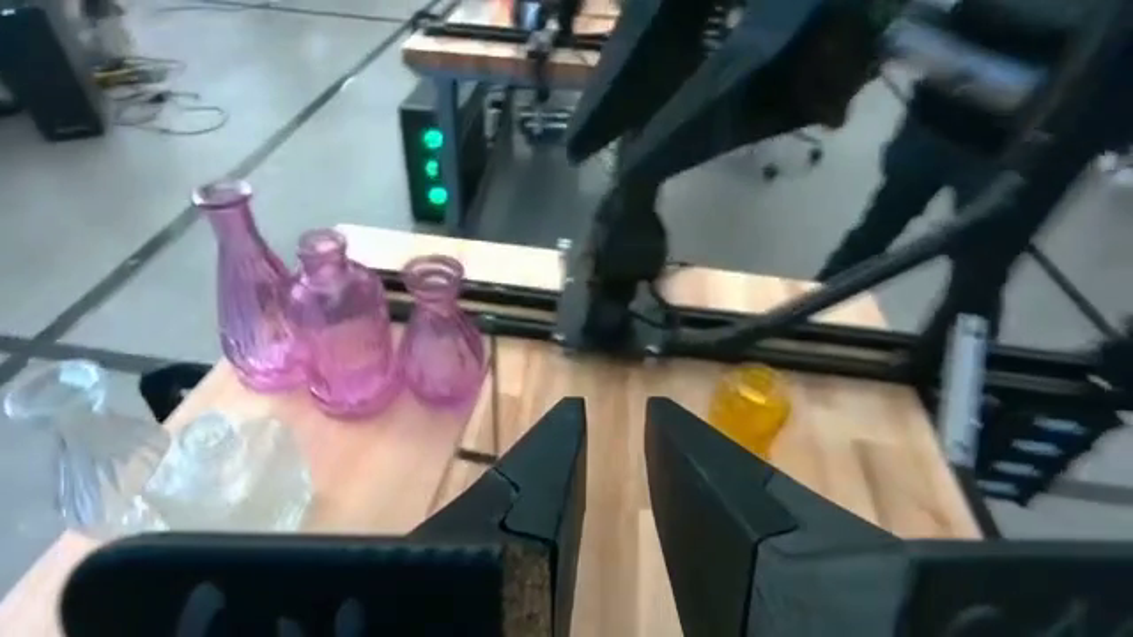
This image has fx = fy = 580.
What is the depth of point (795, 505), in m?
0.065
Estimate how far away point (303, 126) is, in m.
2.977
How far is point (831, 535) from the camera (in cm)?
5.9
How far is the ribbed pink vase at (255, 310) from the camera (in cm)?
40.1
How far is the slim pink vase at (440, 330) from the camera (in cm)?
39.2
